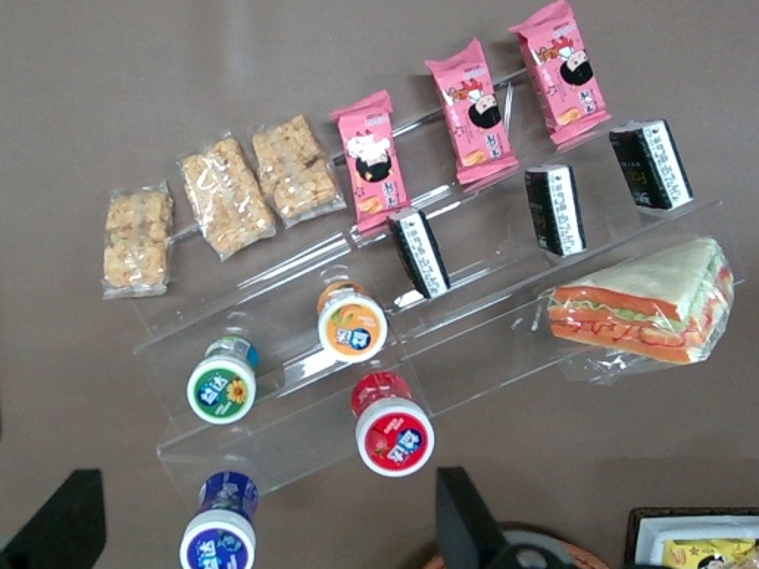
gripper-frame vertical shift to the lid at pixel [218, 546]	174 millimeters down
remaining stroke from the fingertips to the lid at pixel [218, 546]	236 millimeters
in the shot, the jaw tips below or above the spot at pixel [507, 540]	above
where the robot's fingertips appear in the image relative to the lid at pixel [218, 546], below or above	above
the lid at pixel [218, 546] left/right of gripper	left
